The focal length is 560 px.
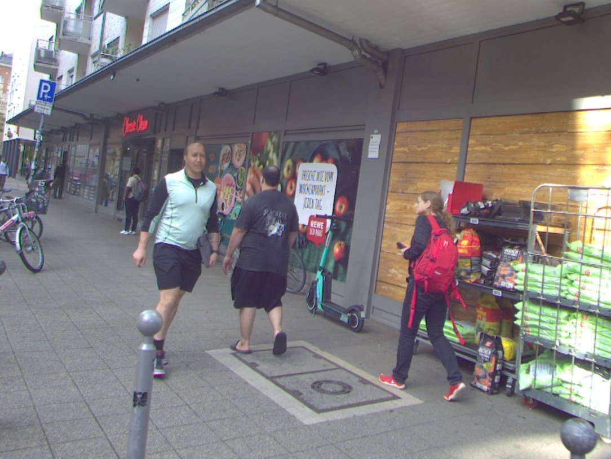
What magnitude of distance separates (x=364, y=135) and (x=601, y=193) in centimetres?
347

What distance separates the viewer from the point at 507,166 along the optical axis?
5.57 m

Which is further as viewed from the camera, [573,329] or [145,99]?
[145,99]

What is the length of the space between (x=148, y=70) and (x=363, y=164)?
5.95 metres

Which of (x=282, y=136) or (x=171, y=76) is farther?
(x=171, y=76)

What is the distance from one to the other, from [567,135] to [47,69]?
2981 cm

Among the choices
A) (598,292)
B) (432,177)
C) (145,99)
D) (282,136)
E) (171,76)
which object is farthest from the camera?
(145,99)

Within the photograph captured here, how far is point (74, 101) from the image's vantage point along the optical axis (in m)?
17.9

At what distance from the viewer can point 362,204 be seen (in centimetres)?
738

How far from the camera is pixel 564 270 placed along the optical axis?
13.6 feet

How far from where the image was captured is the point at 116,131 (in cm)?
1955

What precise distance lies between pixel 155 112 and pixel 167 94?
2.23 m

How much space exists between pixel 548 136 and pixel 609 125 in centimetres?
59

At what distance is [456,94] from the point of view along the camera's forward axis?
620 cm

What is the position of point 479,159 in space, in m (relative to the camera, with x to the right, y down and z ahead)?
(1.89, -0.73, 5.89)

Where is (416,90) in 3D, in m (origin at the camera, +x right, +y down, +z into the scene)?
(1.38, -1.66, 6.79)

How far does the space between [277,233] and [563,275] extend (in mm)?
2407

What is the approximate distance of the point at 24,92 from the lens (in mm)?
45480

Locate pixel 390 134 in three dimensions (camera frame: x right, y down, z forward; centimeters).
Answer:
(109, -116, 702)

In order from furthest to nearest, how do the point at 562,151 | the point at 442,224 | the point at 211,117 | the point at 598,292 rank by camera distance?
1. the point at 211,117
2. the point at 562,151
3. the point at 442,224
4. the point at 598,292

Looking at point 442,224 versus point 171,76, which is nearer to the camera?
point 442,224

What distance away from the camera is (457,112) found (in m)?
6.16

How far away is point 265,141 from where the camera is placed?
10.1 meters
